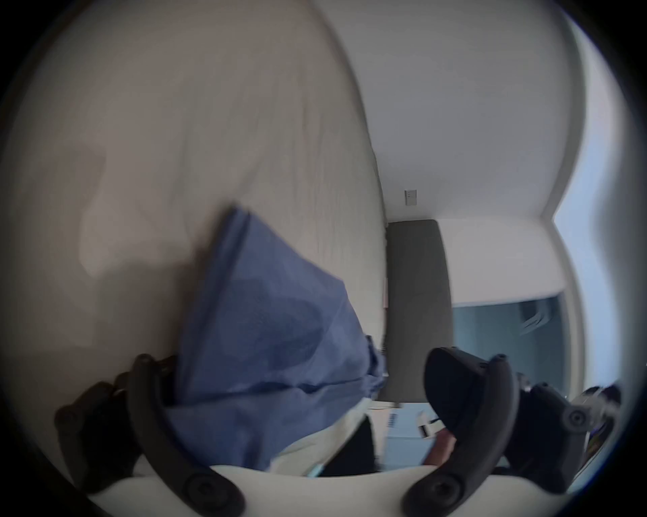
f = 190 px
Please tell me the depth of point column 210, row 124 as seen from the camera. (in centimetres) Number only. 9
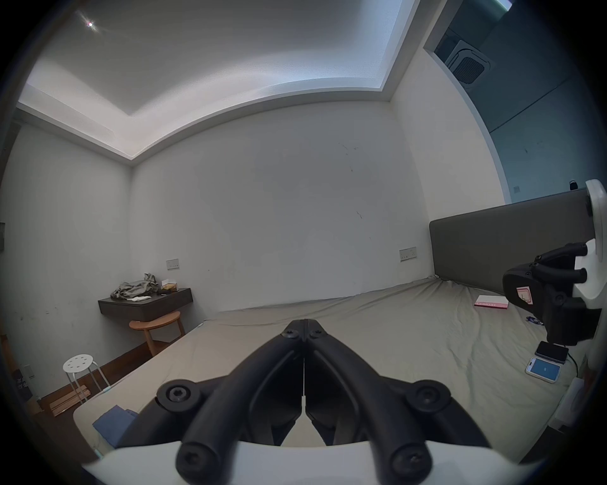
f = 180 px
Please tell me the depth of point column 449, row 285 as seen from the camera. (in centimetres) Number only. 102
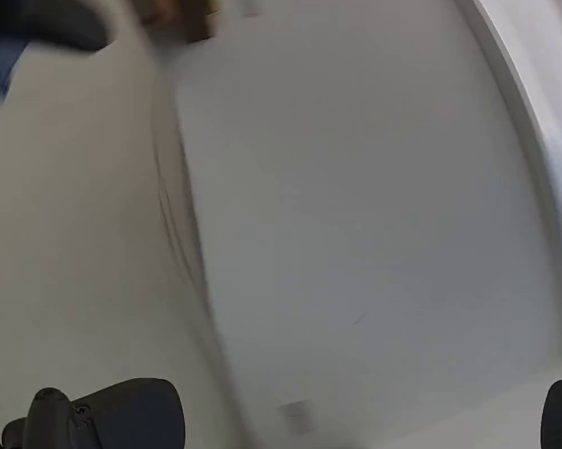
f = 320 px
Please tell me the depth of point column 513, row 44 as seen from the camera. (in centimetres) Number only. 149
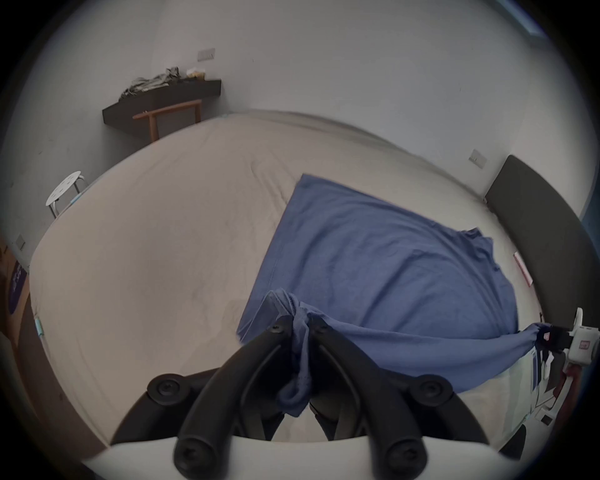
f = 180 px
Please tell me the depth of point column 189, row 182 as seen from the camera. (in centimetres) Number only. 32
